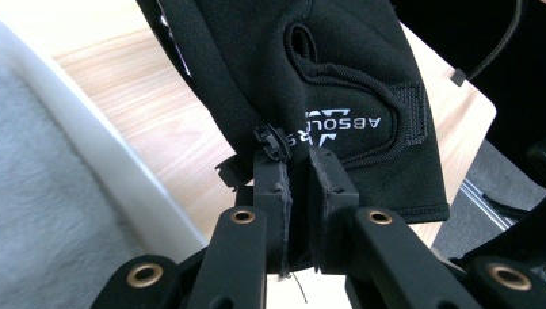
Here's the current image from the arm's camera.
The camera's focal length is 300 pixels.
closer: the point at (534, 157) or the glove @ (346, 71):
glove @ (346, 71)
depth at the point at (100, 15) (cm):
29.9
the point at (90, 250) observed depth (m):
0.197
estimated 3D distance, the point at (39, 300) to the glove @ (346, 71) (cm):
22.0
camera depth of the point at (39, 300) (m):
0.177
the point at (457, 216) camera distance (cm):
122.1
